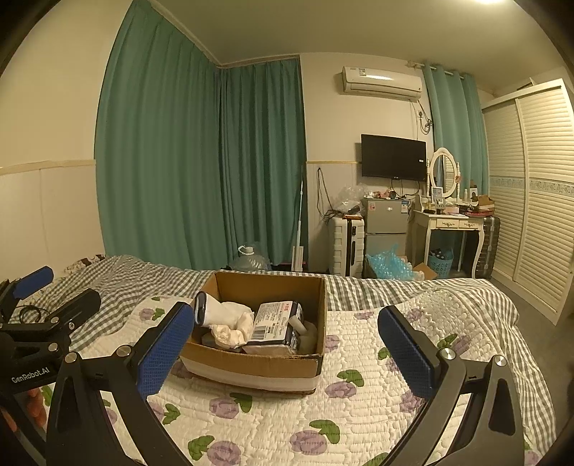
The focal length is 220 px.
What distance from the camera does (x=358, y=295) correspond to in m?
0.527

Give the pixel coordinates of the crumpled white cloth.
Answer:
[230,328]

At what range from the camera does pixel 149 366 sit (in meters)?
0.063

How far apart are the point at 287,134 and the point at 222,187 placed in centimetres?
88.4

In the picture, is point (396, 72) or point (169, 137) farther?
point (396, 72)

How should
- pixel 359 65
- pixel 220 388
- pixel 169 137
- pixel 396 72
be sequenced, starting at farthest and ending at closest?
pixel 359 65 → pixel 396 72 → pixel 169 137 → pixel 220 388

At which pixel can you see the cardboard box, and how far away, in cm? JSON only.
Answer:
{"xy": [251, 366], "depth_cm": 25.1}

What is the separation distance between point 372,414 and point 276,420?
13.5 centimetres

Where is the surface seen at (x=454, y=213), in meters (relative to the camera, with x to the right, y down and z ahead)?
(1.634, -0.267, 1.689)

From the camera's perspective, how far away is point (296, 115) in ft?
6.791

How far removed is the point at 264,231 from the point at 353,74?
1.920 meters

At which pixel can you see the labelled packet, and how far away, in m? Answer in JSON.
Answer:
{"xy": [274, 324], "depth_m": 0.352}

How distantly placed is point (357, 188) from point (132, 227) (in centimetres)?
193.4

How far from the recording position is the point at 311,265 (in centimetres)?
235.7

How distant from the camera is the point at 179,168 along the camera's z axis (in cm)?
150.7

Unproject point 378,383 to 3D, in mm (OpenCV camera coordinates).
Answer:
(145, 227, 275)

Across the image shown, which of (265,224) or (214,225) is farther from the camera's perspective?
(265,224)

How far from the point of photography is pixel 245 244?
2.412 metres

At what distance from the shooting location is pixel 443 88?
1.571 meters

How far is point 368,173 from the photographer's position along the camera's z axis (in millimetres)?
2001
